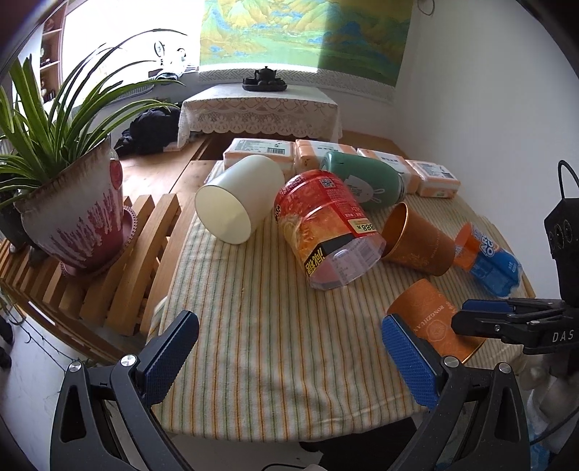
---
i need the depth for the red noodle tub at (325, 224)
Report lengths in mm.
179 mm

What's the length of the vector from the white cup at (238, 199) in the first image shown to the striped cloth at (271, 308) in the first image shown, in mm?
106 mm

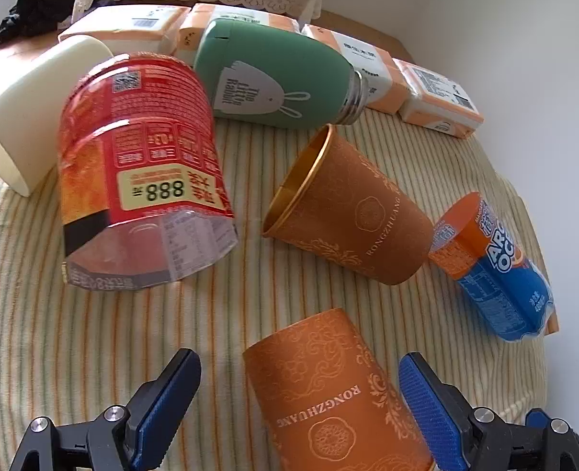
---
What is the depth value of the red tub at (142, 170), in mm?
90 mm

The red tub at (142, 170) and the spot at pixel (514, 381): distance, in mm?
330 mm

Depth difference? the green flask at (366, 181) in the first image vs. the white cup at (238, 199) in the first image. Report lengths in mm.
68 mm

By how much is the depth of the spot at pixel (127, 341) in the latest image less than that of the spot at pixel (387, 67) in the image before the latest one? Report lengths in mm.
1022 mm

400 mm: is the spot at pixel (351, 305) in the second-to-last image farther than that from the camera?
no

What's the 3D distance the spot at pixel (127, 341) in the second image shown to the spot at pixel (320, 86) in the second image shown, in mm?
193 mm

